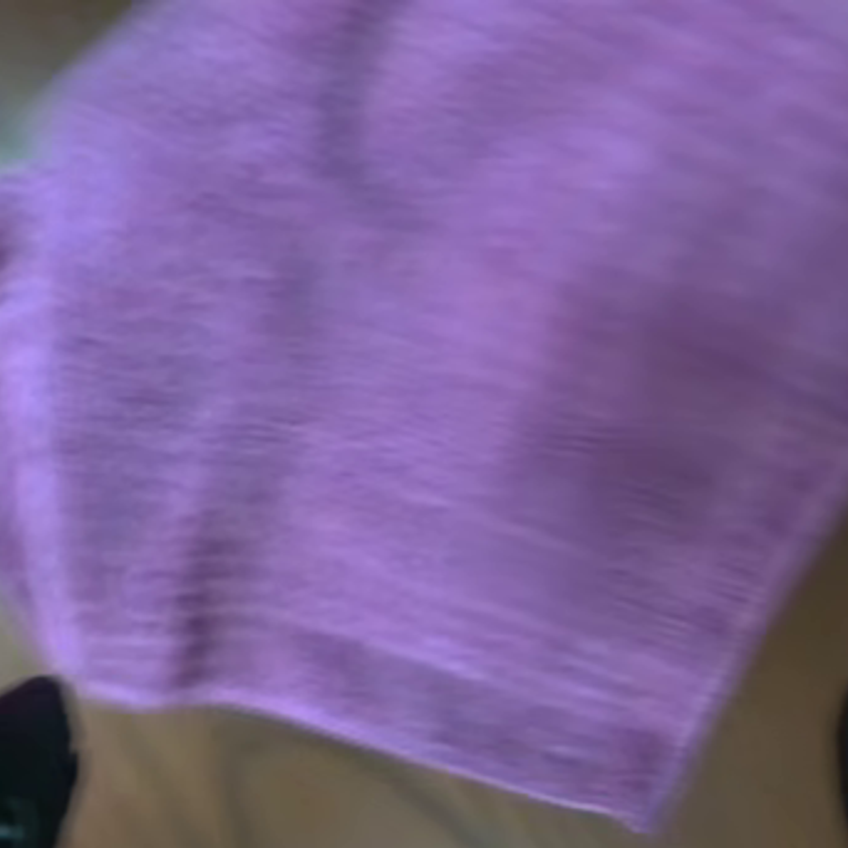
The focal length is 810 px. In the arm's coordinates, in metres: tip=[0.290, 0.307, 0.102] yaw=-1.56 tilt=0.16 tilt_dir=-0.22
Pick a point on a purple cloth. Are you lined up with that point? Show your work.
Purple cloth: at (474, 432)
Spot straight below the gripper: (427, 460)
Gap right in the image ≈ 0.011 m
Gap up in the image ≈ 0.007 m
Image right, in the arm's axes = (cos(yaw), sin(yaw)) = (cos(-1.56), sin(-1.56)) = (0.011, -1.000)
Image up, in the arm's axes = (-sin(yaw), cos(yaw)) = (1.000, 0.011)
Move = gap right * image right + gap up * image up = 0.011 * (0.011, -1.000) + 0.007 * (1.000, 0.011) = (0.007, -0.011) m
New position = tip + move = (0.290, 0.307) + (0.007, -0.011) = (0.297, 0.296) m
Distance to move = sqrt(0.007^2 + (-0.011)^2) = 0.013 m
Lined up (within 0.02 m)? 0.013 < 0.02, so yes
